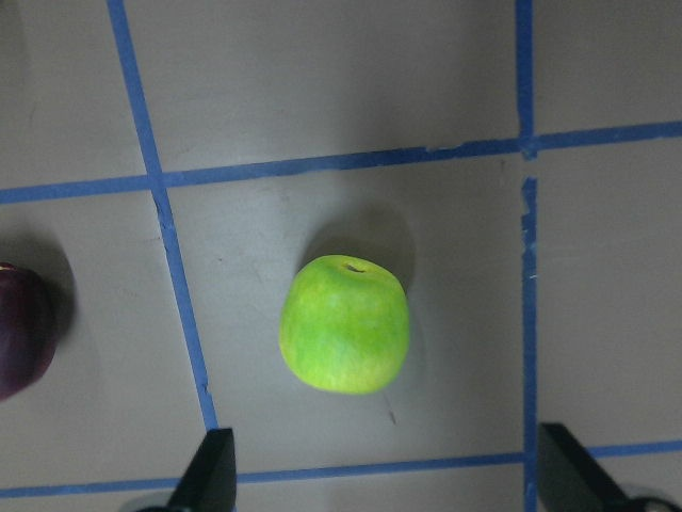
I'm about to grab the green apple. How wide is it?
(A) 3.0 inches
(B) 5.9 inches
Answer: (A) 3.0 inches
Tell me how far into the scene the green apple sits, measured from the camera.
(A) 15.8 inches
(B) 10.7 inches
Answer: (B) 10.7 inches
